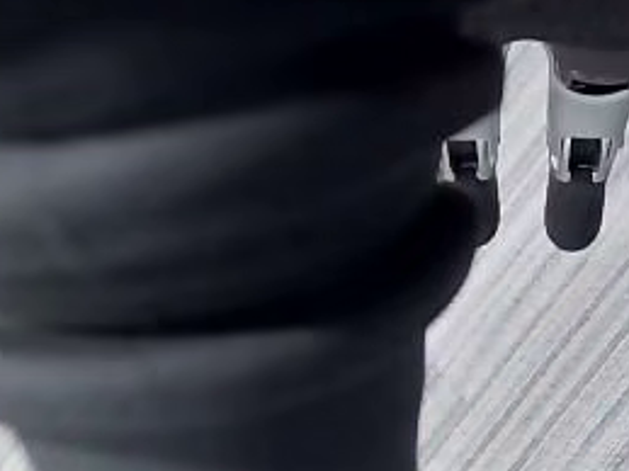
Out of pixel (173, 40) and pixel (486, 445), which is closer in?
pixel (173, 40)
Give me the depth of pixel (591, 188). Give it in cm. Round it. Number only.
17
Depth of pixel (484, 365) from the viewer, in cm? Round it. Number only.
80
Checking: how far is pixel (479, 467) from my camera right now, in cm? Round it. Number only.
75
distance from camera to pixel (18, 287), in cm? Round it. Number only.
6
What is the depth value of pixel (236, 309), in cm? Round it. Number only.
6
